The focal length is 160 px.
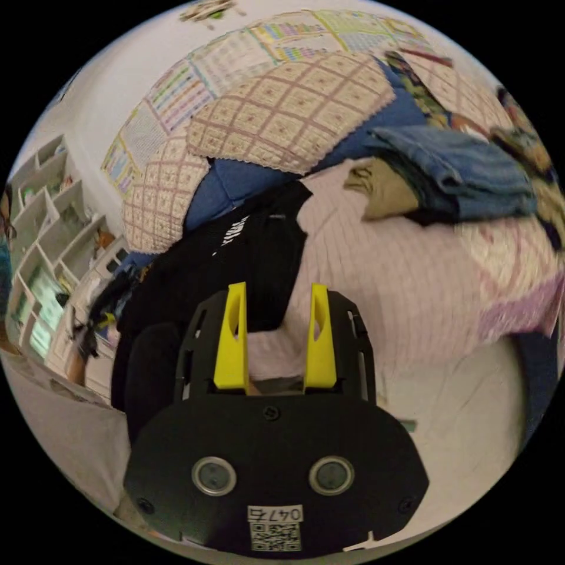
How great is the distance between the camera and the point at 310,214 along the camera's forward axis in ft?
1.35

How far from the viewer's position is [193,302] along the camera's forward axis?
39.4cm

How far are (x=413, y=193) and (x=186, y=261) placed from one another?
0.76 m

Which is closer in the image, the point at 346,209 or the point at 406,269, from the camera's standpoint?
the point at 406,269

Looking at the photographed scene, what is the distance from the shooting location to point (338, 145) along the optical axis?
51.8cm

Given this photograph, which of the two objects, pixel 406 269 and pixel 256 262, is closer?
pixel 406 269

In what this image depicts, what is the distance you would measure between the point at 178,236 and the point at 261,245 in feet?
2.79

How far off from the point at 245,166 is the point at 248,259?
0.58 m

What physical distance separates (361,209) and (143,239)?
1.42 meters

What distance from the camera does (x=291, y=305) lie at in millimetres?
269

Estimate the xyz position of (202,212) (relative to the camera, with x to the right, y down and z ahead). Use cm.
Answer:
(-45.9, -42.4, 82.9)

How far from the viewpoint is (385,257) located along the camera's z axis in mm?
233

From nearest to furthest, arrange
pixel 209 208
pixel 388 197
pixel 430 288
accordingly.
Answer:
1. pixel 430 288
2. pixel 388 197
3. pixel 209 208

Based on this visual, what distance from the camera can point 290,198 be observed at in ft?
1.70

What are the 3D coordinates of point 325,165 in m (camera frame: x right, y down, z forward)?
(0.187, -0.540, 0.611)

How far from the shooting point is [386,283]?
0.705 feet

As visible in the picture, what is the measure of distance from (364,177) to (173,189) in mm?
1001

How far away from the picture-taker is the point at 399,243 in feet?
0.76

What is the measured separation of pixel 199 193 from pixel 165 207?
0.28 meters

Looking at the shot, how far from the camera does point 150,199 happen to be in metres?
0.82

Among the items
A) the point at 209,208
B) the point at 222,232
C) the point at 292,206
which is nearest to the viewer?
the point at 292,206

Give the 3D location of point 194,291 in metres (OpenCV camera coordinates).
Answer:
(-0.247, 0.014, 0.424)

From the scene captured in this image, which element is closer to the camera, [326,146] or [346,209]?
[346,209]
